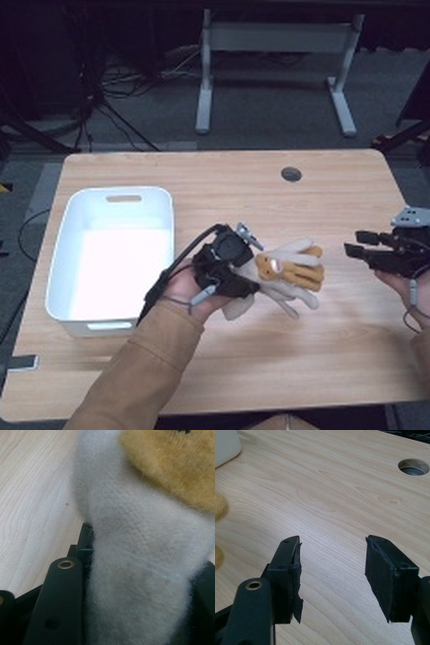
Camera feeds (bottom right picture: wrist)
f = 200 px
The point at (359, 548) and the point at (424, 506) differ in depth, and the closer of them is the point at (359, 548).
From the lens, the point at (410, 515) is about 26.4 cm away.
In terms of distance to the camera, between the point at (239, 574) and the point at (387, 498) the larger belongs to the point at (387, 498).
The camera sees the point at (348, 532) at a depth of 24.9 cm.
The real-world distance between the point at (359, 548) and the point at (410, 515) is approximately 9.1 cm.
